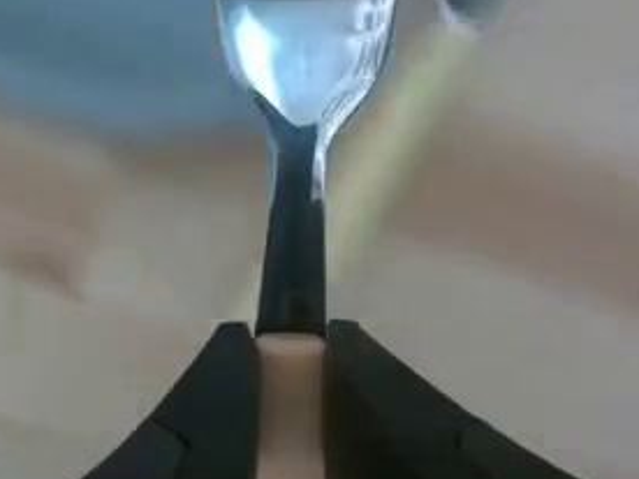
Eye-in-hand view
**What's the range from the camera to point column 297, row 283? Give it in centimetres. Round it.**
About 10 centimetres from the camera.

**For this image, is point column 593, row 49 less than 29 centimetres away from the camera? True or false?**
true

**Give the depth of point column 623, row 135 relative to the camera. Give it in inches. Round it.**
Approximately 9 inches.

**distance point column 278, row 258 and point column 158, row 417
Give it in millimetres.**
Approximately 31 millimetres.

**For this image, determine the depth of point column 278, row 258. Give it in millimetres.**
Maybe 99 millimetres.

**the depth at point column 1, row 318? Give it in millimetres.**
The camera is 214 millimetres from point column 1, row 318.

